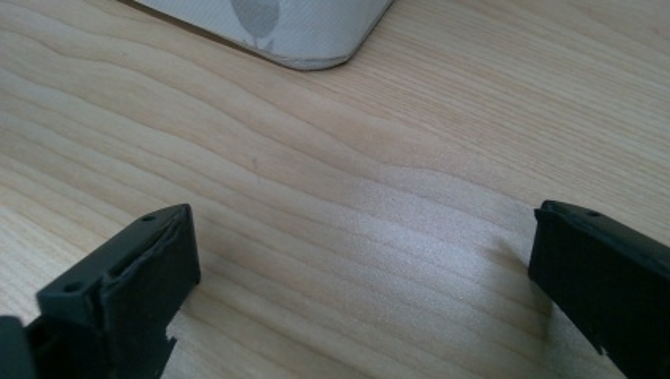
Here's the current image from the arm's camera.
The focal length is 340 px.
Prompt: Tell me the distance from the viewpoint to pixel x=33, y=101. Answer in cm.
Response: 12.3 cm

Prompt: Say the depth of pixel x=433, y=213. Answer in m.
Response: 0.105 m

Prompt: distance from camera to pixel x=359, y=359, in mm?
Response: 87 mm

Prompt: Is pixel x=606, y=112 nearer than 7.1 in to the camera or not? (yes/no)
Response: Yes

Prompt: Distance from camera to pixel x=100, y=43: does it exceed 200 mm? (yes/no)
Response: No

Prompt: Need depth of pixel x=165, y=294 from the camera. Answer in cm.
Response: 6.8 cm

